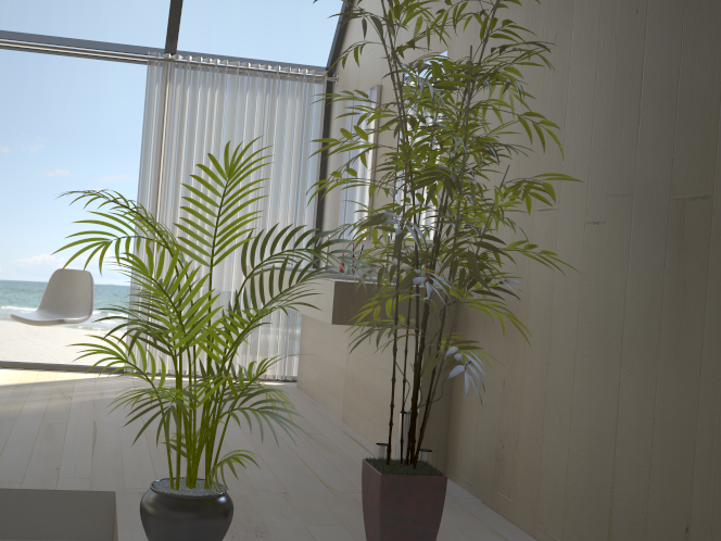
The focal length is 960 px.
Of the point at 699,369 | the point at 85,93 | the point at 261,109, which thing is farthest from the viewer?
the point at 85,93

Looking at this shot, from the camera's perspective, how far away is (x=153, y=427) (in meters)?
4.52

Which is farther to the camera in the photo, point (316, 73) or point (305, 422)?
point (316, 73)

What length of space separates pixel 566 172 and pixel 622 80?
40 cm

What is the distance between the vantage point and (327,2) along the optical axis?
53.7ft

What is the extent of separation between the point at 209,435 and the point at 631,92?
5.10 ft

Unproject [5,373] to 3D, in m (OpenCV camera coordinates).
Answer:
(-2.19, 0.64, 5.81)

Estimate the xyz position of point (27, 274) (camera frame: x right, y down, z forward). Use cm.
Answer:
(-558, 7, 1574)

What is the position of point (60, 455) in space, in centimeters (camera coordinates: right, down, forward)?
(-119, 74, 376)

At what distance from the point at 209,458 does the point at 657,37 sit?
1703 millimetres

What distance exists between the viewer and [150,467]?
370 cm

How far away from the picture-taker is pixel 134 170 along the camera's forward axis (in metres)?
16.1

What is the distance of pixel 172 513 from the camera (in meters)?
2.51

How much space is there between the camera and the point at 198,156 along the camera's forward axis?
6202 millimetres

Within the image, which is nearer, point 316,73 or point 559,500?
point 559,500

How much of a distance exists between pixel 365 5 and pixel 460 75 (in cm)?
348

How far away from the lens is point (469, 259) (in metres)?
2.51

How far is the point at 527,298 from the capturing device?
11.2 ft

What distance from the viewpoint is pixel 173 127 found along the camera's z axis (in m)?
6.13

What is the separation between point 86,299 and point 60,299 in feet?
0.62

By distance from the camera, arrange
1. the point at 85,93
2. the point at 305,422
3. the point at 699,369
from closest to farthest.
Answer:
the point at 699,369, the point at 305,422, the point at 85,93

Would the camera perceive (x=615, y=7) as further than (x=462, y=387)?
No

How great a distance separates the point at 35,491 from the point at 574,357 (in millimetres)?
1845
